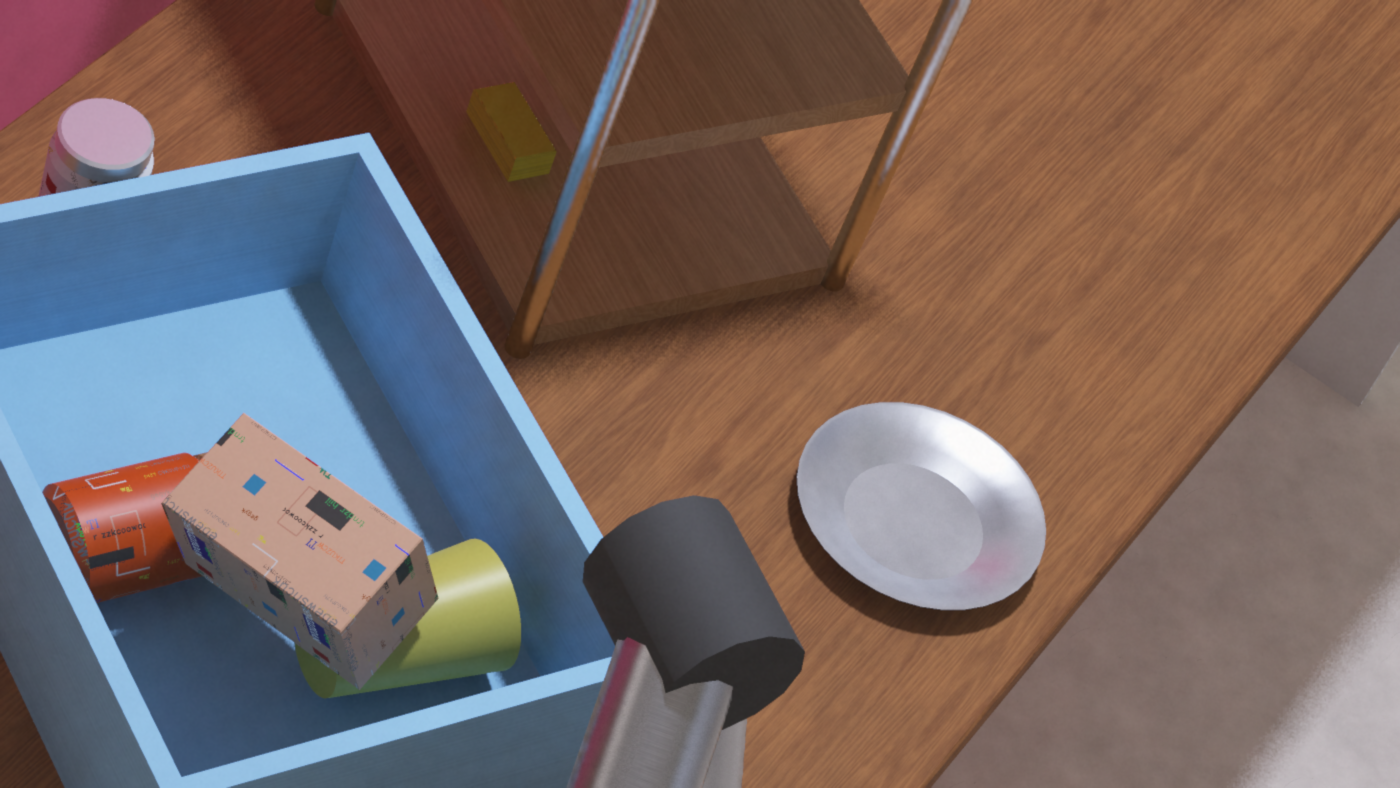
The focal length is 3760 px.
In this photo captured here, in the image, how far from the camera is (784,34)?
229.8 cm

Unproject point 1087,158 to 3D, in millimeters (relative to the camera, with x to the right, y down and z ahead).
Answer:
(265, -161, 2573)

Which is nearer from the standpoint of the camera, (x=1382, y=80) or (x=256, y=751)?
(x=256, y=751)

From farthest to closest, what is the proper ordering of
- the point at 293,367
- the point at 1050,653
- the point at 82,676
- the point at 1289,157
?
the point at 1050,653 → the point at 1289,157 → the point at 293,367 → the point at 82,676

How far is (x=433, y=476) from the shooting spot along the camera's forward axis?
2228mm

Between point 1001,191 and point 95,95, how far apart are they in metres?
0.608

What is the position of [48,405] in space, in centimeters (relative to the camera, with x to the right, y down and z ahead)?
(-37.9, 0.7, 219.0)

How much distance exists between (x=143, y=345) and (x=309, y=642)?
0.288 meters

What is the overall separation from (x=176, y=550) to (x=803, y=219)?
0.539 meters

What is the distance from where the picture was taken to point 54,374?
2.206 m

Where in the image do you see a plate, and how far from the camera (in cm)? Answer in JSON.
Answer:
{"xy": [921, 505], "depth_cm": 232.3}

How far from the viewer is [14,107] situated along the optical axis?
97.61 inches

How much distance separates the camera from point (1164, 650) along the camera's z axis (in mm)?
3223

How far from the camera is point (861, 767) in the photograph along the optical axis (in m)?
2.186

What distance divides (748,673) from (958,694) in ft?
1.842

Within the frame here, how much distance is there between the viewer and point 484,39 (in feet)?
8.076

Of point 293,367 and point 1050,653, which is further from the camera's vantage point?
point 1050,653

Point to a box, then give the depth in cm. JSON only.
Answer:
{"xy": [301, 550], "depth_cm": 199.5}

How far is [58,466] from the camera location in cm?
216.4
